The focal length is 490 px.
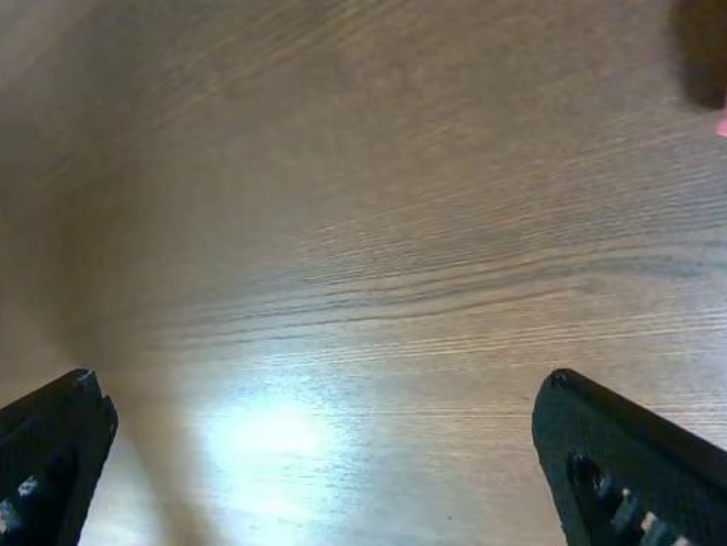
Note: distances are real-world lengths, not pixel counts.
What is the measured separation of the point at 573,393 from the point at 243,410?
0.373 metres

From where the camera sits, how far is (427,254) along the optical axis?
0.300 metres

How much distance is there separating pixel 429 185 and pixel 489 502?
0.720 ft

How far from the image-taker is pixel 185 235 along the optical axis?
14.92 inches

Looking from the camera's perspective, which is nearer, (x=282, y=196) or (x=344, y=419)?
(x=282, y=196)

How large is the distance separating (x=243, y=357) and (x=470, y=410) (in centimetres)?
18.3

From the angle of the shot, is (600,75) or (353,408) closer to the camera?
(600,75)

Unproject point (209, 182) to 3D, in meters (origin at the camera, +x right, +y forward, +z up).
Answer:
(-0.113, 0.351, 0.066)

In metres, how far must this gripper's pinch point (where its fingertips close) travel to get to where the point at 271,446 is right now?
0.352

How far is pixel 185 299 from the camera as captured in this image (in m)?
0.404

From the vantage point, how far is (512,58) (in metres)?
0.247

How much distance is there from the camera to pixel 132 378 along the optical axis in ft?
1.558

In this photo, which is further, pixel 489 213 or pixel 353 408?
pixel 353 408

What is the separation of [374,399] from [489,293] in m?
0.119

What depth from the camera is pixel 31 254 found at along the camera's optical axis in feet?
1.580

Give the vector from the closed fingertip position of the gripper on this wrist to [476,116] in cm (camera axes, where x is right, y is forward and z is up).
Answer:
(6.7, 16.8, 11.7)

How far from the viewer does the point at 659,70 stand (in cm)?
22.6

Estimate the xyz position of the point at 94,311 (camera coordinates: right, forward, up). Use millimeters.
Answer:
(-267, 466, -38)

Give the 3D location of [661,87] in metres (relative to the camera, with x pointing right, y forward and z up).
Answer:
(0.131, 0.228, 0.082)

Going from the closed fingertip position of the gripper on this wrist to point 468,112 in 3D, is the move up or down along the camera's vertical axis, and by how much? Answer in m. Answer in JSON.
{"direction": "up", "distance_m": 0.119}

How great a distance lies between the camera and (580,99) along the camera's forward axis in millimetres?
241

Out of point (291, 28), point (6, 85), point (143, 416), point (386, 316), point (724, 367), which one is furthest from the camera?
point (143, 416)

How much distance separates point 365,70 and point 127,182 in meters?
0.226

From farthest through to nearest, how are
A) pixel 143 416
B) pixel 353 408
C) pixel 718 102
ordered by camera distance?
pixel 143 416
pixel 353 408
pixel 718 102

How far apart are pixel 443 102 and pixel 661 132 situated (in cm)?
10.2

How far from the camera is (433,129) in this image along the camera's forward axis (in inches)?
10.78

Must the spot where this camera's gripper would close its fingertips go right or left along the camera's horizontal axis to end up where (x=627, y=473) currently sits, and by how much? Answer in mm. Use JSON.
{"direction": "right", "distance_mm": 46}
